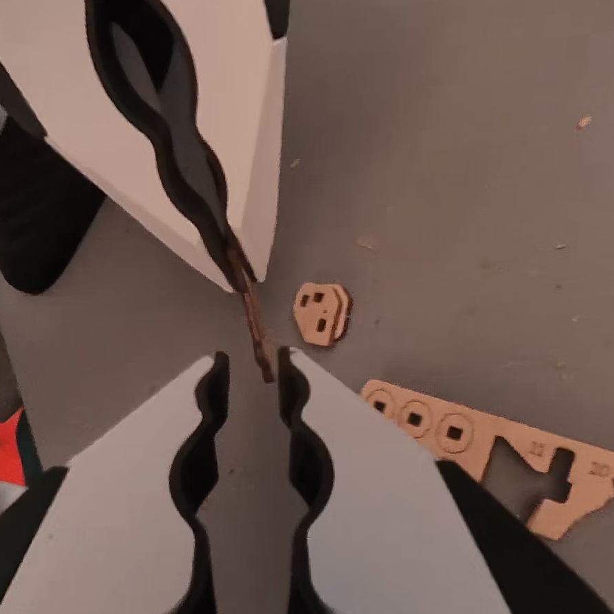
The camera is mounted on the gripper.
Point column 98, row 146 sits 5.5 in from the camera.
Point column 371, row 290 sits 7.1 in from the camera.
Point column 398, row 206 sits 7.2 in from the camera.
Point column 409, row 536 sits 3.1 in from the camera.
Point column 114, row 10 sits 10.9 in from the camera.
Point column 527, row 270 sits 6.0 in from the camera.
